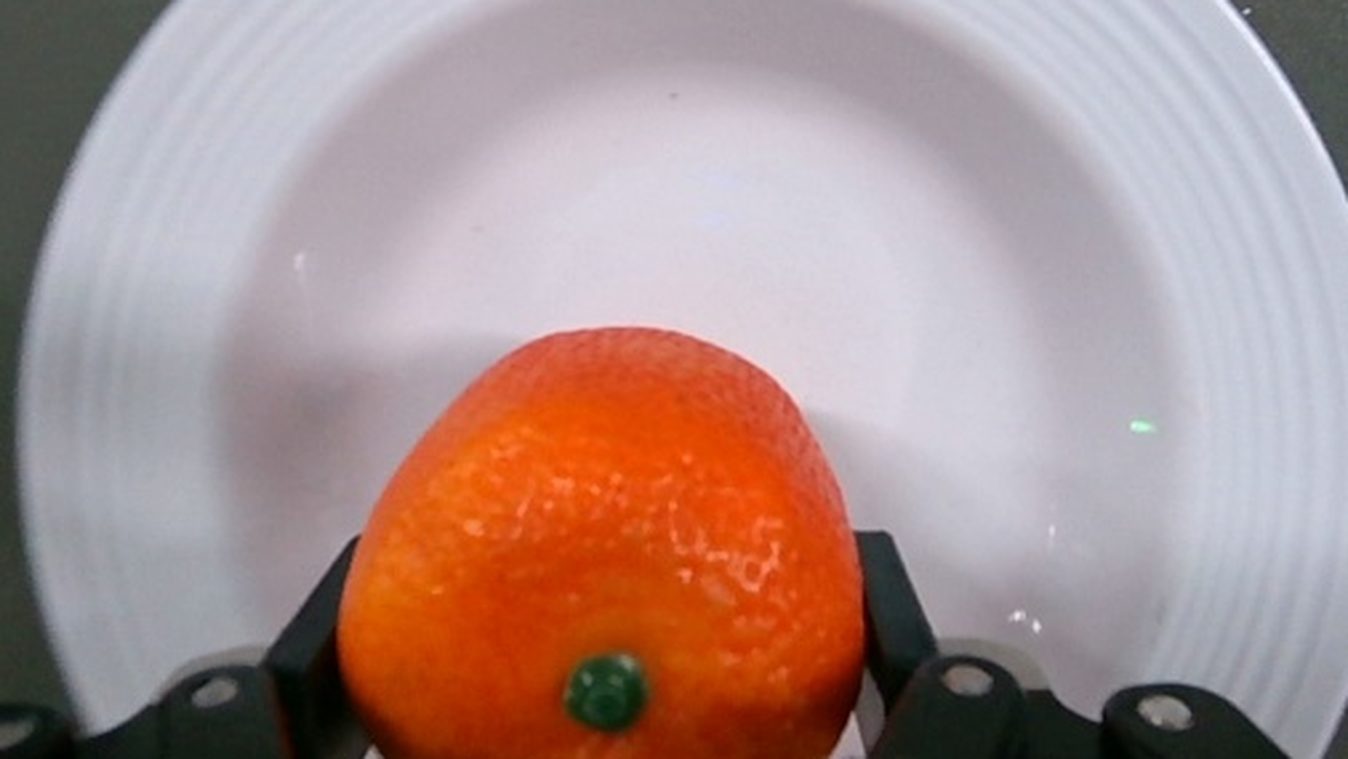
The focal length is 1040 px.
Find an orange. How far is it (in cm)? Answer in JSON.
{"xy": [603, 552], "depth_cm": 11.6}
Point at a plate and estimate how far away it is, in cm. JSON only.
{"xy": [707, 89], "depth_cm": 18.2}
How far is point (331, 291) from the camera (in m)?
0.181
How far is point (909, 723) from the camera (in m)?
0.105
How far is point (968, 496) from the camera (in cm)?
18.5
